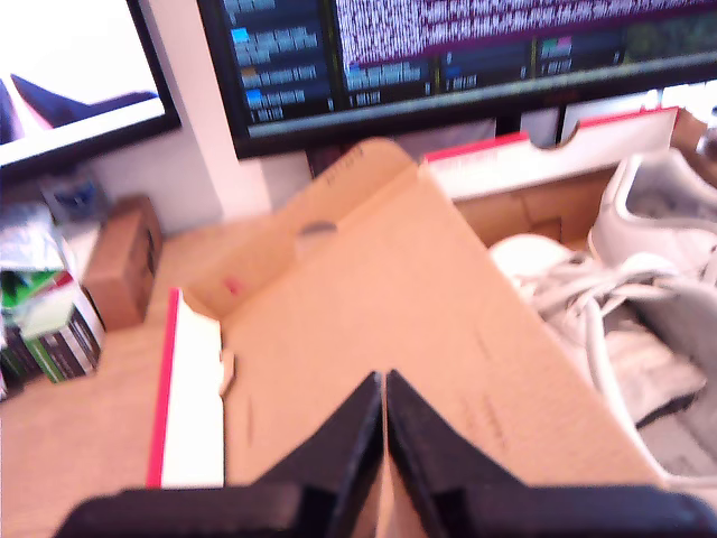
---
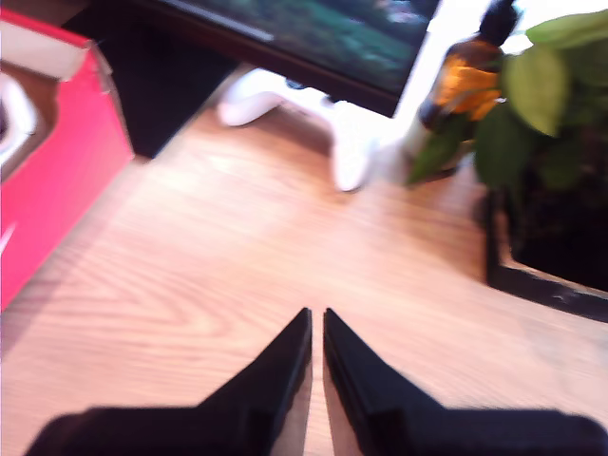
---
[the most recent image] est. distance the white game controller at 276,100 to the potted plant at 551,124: 23.7 cm
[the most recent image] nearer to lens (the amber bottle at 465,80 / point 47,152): Point 47,152
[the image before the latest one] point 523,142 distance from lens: 38.0 cm
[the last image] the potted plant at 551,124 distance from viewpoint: 25.6 cm
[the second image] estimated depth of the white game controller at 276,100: 40.7 cm
